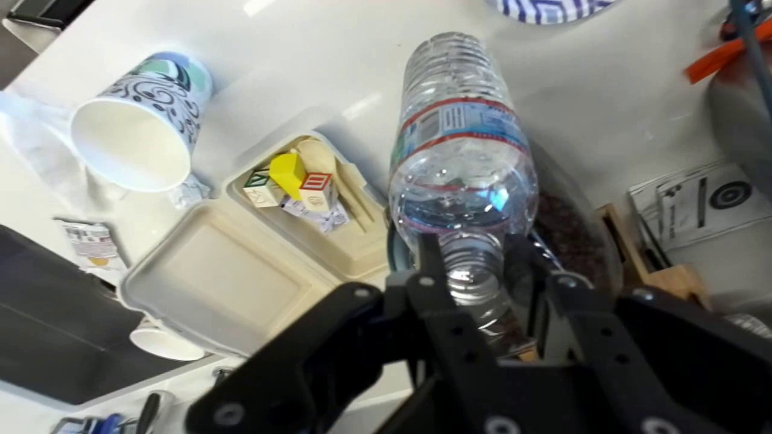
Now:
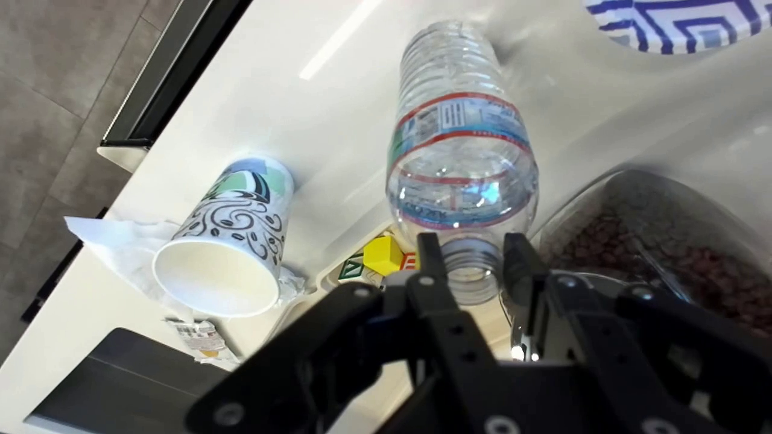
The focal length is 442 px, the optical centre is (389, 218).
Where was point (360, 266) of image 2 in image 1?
[266, 178]
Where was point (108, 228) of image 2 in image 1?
[9, 101]
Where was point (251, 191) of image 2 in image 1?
[173, 77]
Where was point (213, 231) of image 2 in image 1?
[136, 98]
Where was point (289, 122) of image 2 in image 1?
[217, 25]
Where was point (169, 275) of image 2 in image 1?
[85, 137]
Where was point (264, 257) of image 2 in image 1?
[181, 131]
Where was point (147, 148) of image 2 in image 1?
[60, 29]
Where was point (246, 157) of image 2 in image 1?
[170, 50]
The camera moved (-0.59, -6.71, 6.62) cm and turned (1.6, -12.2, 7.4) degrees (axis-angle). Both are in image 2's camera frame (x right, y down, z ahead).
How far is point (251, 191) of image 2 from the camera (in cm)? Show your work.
Same point in image 1: (173, 77)
Lens distortion: small
Corrected for the turn = (173, 77) rotated by (-1.6, 12.2, -7.4) degrees = (267, 122)
Shift in y = 122 - 191 = -69 px
Pixels from centre = 122 - 218 = -96 px
Depth = (focal length · move down - pixels from centre · move ahead) / shift = (442 · (-6.71) - (-96) · 6.62) / (-69) = (-2965.82 - (-635.52)) / (-69) = -2330.3 / (-69) = 33.8 cm
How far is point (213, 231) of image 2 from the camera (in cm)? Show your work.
Same point in image 1: (136, 98)
Lens distortion: small
Corrected for the turn = (136, 98) rotated by (-1.6, 12.2, -7.4) degrees = (239, 146)
Shift in y = 146 - 231 = -85 px
Pixels from centre = 146 - 218 = -72 px
Depth = (focal length · move down - pixels from centre · move ahead) / shift = (442 · (-6.71) - (-72) · 6.62) / (-85) = (-2965.82 - (-476.64)) / (-85) = -2489.18 / (-85) = 29.3 cm
